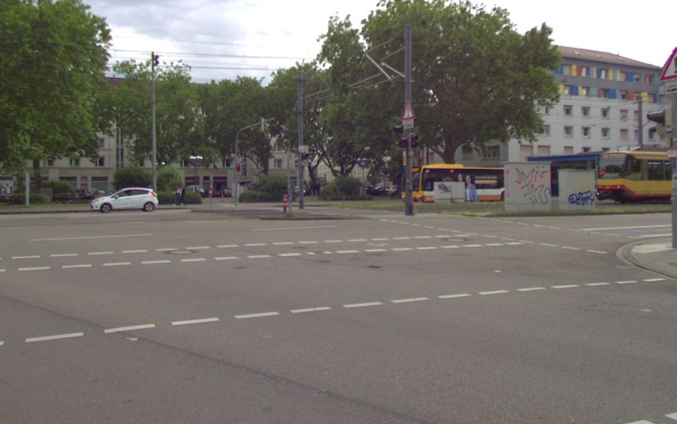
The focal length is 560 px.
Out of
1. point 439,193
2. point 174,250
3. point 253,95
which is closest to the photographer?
point 174,250

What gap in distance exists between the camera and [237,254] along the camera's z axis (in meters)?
12.3

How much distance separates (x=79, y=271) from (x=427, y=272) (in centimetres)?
607

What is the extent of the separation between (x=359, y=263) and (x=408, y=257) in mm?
1681

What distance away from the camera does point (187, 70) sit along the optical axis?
74824 millimetres

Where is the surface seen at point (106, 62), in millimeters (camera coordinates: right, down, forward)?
(-18761, -11731, 43580)

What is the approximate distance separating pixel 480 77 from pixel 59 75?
39.6 m

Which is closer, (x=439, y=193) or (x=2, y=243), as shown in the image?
(x=2, y=243)

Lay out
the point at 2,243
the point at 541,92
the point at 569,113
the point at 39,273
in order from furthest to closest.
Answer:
the point at 569,113 → the point at 541,92 → the point at 2,243 → the point at 39,273

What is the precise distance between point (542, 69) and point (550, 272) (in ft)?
170

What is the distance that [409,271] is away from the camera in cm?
1014

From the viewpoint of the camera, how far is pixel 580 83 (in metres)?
81.7

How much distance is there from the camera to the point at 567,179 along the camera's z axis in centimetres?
2499

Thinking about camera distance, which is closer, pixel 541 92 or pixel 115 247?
pixel 115 247

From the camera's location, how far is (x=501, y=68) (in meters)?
50.7

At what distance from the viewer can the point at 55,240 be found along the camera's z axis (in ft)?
49.3

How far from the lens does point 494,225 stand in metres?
20.6

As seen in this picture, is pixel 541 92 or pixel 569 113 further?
pixel 569 113

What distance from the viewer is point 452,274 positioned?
994 centimetres

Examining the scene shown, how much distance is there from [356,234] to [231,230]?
4094 millimetres

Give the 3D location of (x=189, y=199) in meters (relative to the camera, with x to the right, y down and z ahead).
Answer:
(-11.93, -0.99, 44.19)

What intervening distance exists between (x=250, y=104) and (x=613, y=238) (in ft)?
207

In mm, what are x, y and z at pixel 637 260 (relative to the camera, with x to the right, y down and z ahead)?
(6224, 950, 12348)
